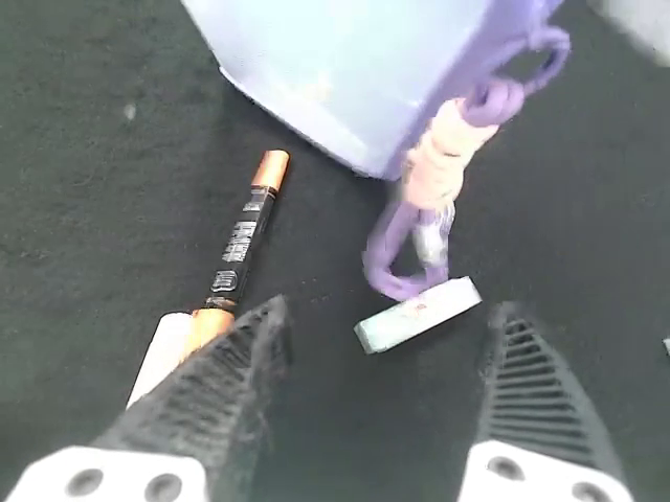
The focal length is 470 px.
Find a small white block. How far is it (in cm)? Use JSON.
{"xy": [419, 315], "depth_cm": 23.7}
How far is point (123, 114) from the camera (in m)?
0.265
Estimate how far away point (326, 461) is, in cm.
22.3
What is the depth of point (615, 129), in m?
0.318
